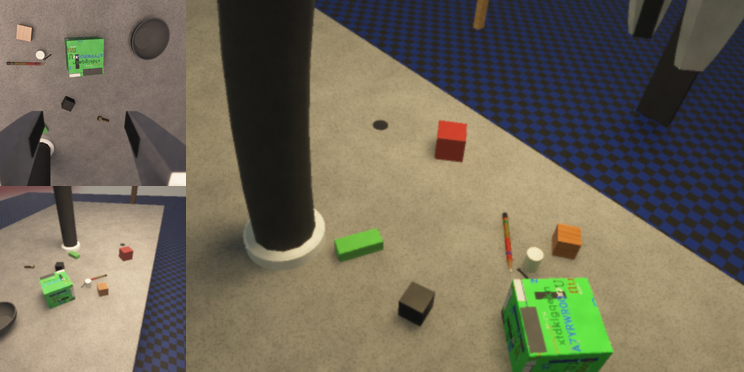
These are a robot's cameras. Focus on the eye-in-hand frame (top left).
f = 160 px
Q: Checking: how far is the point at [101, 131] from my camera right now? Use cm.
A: 55.1
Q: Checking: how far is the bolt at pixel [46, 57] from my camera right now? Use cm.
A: 40.7
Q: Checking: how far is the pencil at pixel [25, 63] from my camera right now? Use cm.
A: 39.7
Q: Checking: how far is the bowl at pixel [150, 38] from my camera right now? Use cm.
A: 45.4
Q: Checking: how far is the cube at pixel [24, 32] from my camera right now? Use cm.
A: 34.9
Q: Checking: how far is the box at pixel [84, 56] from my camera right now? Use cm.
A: 36.6
